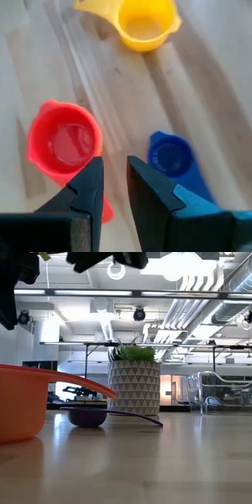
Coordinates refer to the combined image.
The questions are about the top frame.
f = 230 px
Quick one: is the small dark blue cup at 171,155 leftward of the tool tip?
Nope
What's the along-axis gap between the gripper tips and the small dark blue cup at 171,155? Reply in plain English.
Counting only the direction the gripper points, the small dark blue cup at 171,155 is ahead of the jaw tips by 6.0 inches.
